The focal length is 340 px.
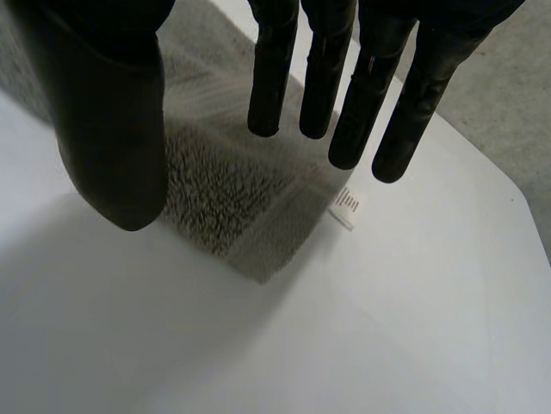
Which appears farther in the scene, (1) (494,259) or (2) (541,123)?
(2) (541,123)

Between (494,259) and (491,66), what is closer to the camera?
(494,259)

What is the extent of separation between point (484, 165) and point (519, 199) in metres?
0.07

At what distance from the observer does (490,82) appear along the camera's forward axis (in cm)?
55.3

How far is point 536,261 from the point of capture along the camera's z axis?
0.40 metres

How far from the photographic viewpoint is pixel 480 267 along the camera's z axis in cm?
29.2

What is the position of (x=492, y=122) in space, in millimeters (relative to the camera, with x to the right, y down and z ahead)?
(377, -140, 578)

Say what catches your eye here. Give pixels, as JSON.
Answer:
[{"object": "little white label", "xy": [346, 207]}]

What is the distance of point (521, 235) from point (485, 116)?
252 mm

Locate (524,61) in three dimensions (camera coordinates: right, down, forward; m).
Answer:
(0.392, -0.221, 0.522)

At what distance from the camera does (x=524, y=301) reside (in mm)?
307

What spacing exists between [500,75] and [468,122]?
84 mm

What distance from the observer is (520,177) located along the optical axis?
59.5 cm

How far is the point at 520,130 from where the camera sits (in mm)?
565

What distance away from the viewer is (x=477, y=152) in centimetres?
58.2

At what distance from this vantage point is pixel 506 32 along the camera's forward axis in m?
0.52

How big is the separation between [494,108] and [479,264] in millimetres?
397

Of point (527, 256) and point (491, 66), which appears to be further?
point (491, 66)
